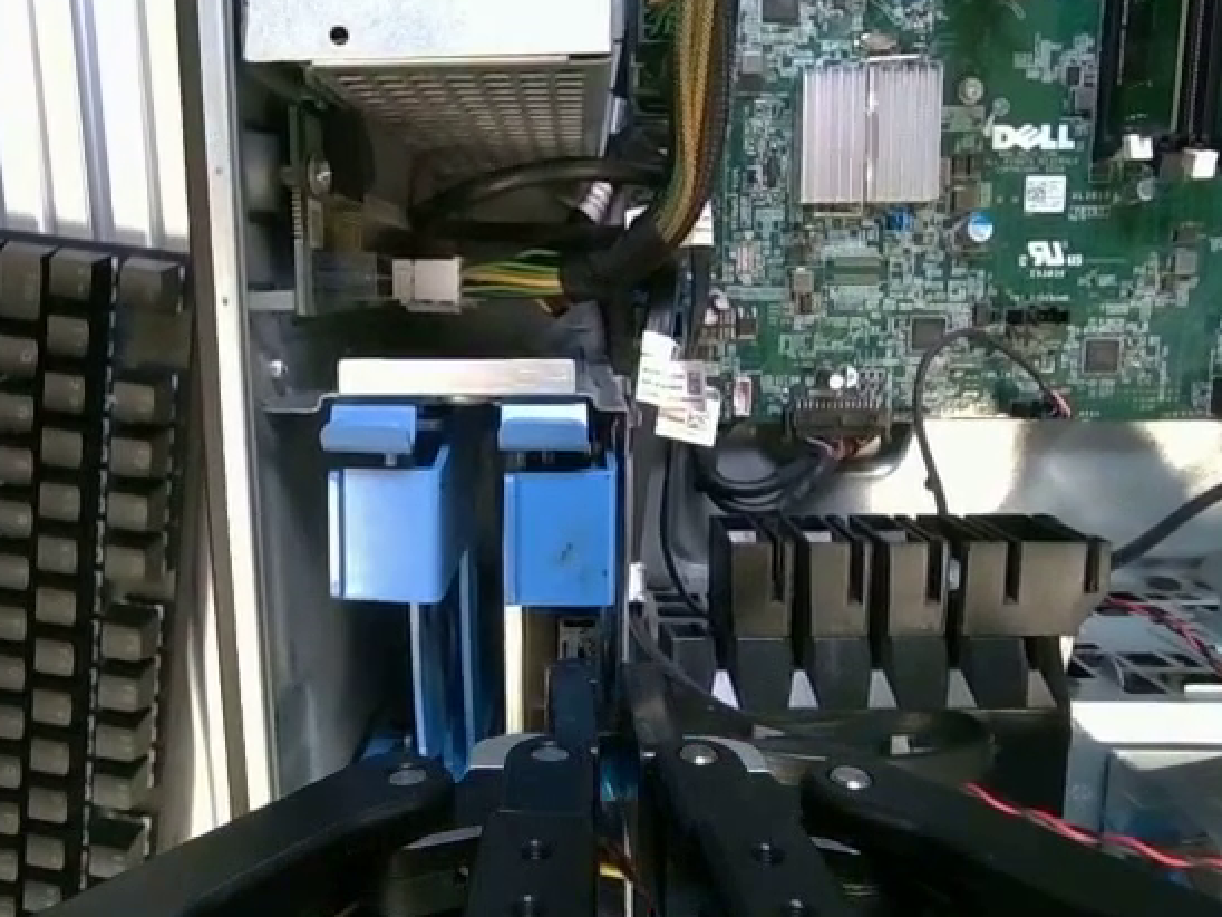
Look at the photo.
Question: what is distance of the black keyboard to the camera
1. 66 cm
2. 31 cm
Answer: 2.

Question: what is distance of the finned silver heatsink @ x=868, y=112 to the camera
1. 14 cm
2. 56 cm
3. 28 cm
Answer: 3.

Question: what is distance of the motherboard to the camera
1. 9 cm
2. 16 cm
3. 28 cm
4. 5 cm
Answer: 3.

